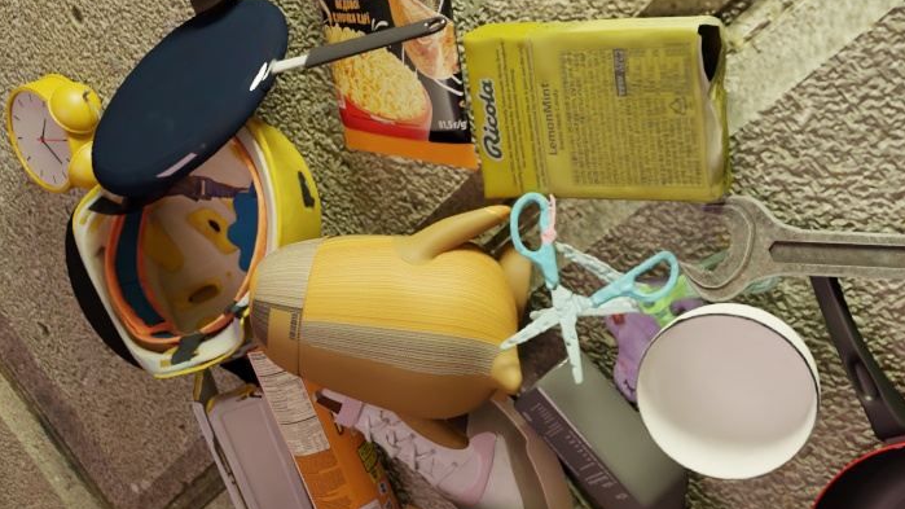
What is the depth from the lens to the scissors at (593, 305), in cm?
80.8
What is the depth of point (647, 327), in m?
0.829
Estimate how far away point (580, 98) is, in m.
0.774
